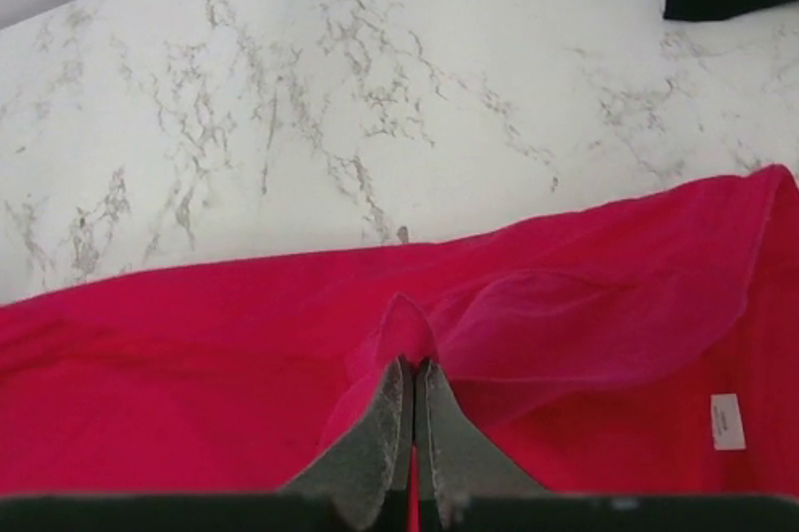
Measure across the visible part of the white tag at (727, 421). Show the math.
Real size ≈ 2.3 cm
Opposite edges: (725, 394), (730, 448)
Size in the image = √((730 - 725)² + (448 - 394)²) = 54 px
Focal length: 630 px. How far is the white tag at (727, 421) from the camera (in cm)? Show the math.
Distance = focal length · real size / size in the image = 630 · 2.3 / 54 = 26.8 cm
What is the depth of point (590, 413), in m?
0.29
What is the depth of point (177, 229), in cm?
46.2
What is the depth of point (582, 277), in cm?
30.8
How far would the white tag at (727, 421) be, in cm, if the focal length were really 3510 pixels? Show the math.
Distance = focal length · real size / size in the image = 3510 · 2.3 / 54 = 149.5 cm
